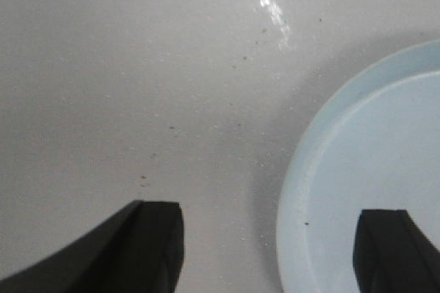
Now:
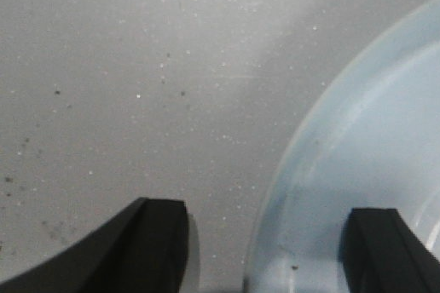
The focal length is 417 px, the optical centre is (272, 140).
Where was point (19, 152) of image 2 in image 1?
[149, 162]
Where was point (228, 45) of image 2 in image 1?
[264, 97]
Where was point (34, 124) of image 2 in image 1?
[158, 145]
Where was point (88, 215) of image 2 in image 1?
[186, 197]
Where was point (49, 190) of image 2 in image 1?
[165, 183]
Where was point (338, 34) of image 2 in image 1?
[327, 88]
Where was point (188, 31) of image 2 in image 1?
[242, 91]
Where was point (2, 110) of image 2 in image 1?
[140, 138]
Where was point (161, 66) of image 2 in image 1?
[227, 110]
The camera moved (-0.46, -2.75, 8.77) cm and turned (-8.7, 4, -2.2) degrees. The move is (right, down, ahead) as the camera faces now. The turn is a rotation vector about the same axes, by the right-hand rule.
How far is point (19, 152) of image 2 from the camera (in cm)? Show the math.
Same point in image 1: (149, 162)
Lens distortion: small
With the camera's turn undone = (149, 162) rotated by (8.7, -4, 2.2) degrees = (116, 93)
Disparity in x = 116 - 19 = 97 px
Pixels from centre = 116 - 272 = -156 px
Depth = (focal length * move right - pixels from centre * move ahead) / disparity = (417 * (-0.46) - (-156) * 8.77) / 97 = (-191.82 - (-1368.12)) / 97 = 1176.3 / 97 = 12.1 cm
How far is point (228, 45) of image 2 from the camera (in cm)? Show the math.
Same point in image 1: (264, 97)
Lens distortion: small
With the camera's turn undone = (264, 97) rotated by (8.7, -4, 2.2) degrees = (237, 30)
Disparity in y = 30 - 45 = -15 px
Pixels from centre = 30 - 140 = -110 px
Depth = (focal length * move down - pixels from centre * move ahead) / disparity = (417 * (-2.75) - (-110) * 8.77) / (-15) = (-1146.75 - (-964.7)) / (-15) = -182.05 / (-15) = 12.1 cm
